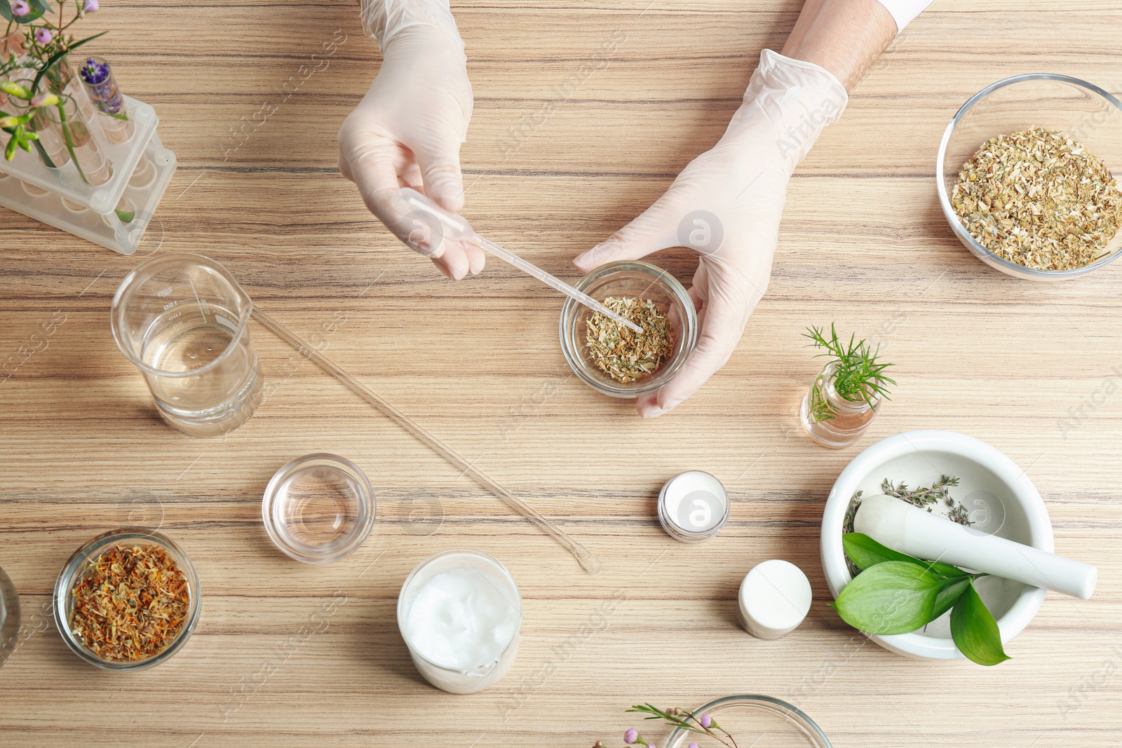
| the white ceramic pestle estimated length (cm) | 12.2 |
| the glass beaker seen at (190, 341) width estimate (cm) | 6.7 |
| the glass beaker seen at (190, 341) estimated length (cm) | 9.7 |
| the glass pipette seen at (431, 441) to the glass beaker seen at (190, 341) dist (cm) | 14.1 |
